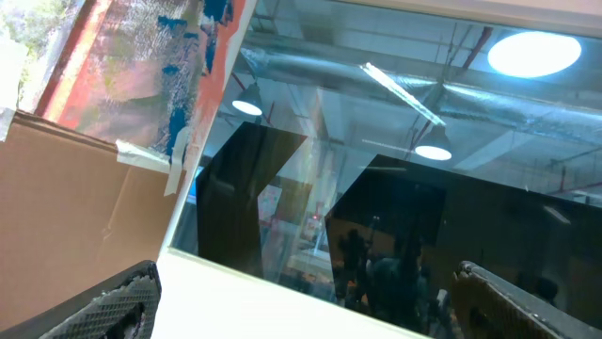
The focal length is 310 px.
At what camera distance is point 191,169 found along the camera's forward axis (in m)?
0.92

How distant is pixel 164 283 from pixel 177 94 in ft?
1.70

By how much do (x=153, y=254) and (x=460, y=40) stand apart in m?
1.09

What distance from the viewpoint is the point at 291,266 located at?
85.1cm

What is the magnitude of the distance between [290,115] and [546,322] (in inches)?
35.96

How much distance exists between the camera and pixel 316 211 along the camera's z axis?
87.2 centimetres

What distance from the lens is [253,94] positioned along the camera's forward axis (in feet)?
3.22

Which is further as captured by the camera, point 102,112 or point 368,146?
point 368,146

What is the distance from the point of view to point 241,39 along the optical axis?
1.02 m

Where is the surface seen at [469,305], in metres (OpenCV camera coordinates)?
(0.047, 0.038, 0.085)

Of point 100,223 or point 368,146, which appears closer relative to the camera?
point 100,223

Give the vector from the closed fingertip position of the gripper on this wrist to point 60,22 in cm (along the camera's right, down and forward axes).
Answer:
(-38.3, -26.7, 38.3)

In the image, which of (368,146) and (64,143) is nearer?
(64,143)

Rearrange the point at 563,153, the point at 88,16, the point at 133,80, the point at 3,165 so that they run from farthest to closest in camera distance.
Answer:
the point at 563,153 → the point at 133,80 → the point at 88,16 → the point at 3,165

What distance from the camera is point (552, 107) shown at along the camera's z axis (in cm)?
84.3

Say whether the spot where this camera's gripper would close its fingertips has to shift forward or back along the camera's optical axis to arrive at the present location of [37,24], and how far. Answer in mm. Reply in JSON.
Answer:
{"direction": "forward", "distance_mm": 353}

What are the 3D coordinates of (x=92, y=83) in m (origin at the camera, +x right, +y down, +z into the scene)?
(-0.383, -0.158, 0.551)

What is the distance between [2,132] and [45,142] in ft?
0.20

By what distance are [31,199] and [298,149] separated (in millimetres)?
616

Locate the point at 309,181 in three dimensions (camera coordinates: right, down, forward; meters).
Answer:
(0.020, 0.033, 0.894)

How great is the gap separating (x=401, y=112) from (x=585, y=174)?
0.50 metres

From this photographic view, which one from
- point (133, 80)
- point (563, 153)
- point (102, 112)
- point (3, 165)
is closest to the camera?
point (3, 165)

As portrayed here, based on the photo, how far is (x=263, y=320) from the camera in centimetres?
78.6

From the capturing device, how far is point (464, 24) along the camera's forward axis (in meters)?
0.93

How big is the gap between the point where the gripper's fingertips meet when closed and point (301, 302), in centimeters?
75.6

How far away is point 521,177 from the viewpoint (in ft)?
2.67

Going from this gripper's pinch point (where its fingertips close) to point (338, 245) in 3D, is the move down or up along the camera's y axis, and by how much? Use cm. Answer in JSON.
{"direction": "down", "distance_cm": 17.3}
